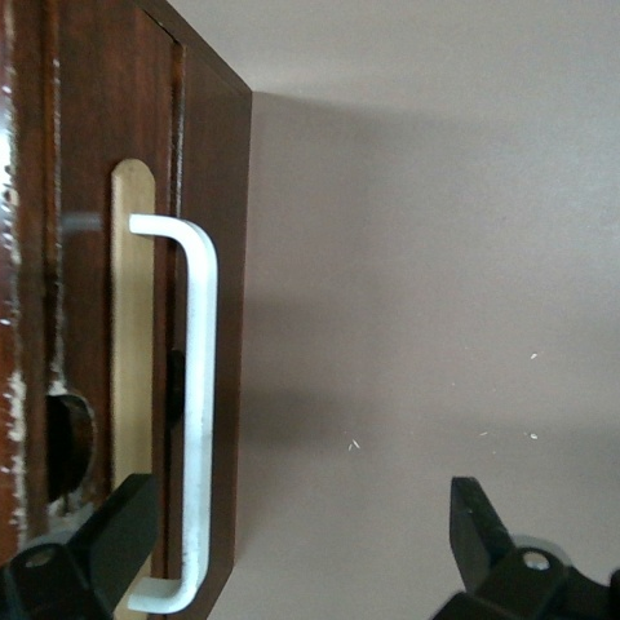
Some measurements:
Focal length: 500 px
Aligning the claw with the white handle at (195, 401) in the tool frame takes 44 millimetres left and 26 millimetres up.
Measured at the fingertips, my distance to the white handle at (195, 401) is 61 millimetres.
